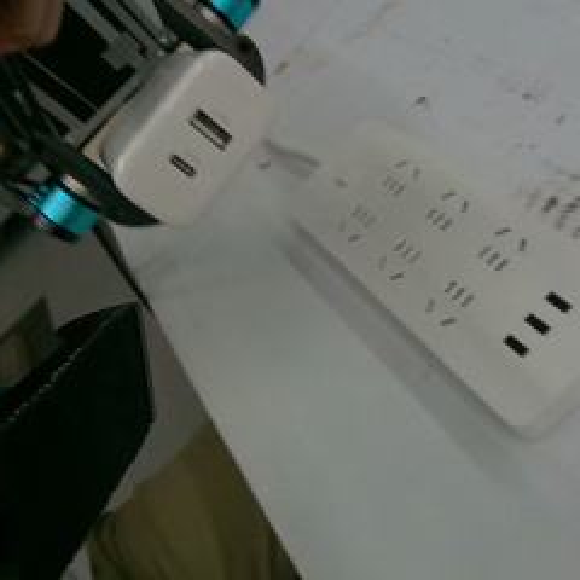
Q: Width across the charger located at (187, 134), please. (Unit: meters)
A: Roughly 0.05m.
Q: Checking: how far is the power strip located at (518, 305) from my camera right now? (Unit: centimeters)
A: Around 25cm.
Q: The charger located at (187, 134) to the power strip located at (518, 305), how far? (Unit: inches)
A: Around 7in.
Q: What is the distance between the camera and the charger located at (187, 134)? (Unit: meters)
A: 0.14m from the camera.
